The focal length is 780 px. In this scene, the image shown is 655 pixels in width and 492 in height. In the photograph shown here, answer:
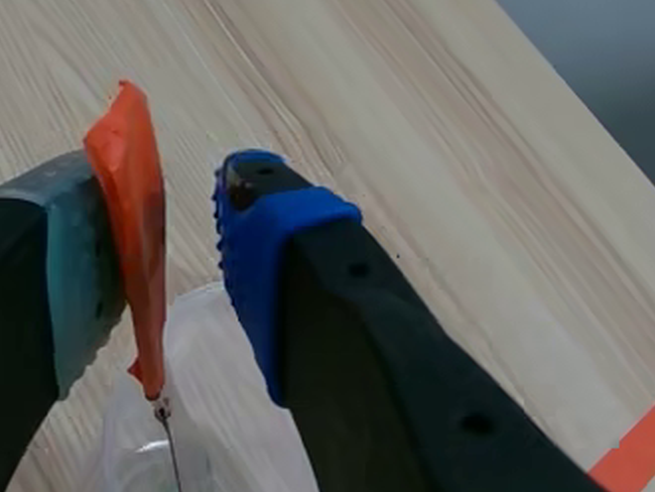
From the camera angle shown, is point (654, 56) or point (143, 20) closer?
point (143, 20)

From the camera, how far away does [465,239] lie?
15.50 inches

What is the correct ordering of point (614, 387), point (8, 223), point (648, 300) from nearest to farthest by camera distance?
1. point (8, 223)
2. point (614, 387)
3. point (648, 300)

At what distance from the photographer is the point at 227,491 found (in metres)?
0.275

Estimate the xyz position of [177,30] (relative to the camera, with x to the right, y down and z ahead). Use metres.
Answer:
(-0.074, -0.106, 0.369)

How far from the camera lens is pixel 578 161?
0.471 metres

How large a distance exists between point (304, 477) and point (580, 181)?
26.0cm

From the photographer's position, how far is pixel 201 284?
0.308 m

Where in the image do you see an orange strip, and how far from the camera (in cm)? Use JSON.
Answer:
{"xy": [130, 207], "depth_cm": 11.1}

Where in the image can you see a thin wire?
(173, 463)

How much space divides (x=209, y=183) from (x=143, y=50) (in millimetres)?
76

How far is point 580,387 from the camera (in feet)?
1.251

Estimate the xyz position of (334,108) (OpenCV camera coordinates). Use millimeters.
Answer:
(3, -71, 395)

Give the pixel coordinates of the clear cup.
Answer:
(114, 487)

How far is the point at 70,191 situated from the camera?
103 mm

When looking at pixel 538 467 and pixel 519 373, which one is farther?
pixel 519 373

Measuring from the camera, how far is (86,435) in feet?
0.855

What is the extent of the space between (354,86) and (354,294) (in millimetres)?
337

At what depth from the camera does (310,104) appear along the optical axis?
0.389 metres

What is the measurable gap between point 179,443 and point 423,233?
164 mm
